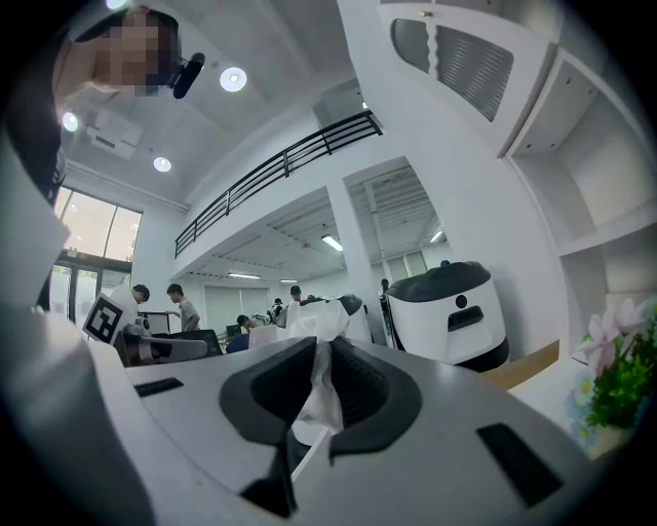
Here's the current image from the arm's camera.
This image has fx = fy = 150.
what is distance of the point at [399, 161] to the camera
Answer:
The camera is 1.55 metres from the point at [399, 161].
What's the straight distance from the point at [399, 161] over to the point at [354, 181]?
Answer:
About 0.60 metres.
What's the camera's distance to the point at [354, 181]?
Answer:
Close to 1.80 metres.
